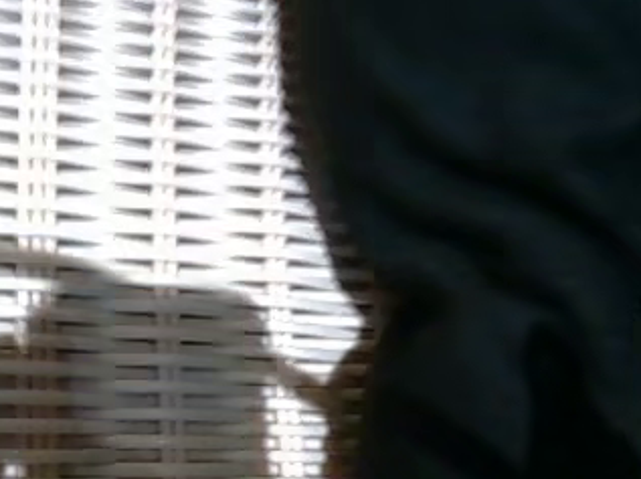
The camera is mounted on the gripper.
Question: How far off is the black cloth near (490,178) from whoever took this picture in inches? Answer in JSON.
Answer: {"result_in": 5.6}

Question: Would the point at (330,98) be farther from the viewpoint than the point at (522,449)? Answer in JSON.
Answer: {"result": true}

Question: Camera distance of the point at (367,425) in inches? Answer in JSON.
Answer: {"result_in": 6.1}

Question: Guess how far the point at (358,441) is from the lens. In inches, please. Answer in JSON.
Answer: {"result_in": 6.2}

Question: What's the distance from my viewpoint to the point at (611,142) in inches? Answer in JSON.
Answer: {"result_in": 5.7}

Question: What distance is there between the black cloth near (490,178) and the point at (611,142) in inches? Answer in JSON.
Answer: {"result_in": 0.9}

